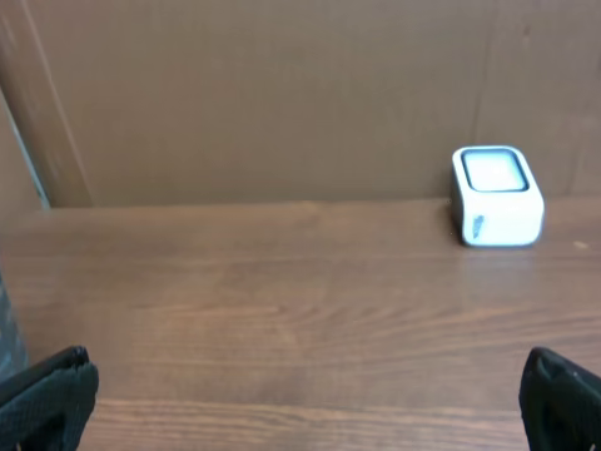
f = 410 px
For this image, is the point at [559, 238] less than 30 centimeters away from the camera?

No.

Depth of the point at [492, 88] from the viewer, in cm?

55.6 centimeters.

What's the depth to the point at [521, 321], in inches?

15.5 inches.

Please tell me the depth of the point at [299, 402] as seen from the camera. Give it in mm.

330 millimeters.

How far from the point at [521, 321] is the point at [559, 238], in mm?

178 millimeters.

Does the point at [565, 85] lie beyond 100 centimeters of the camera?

No.

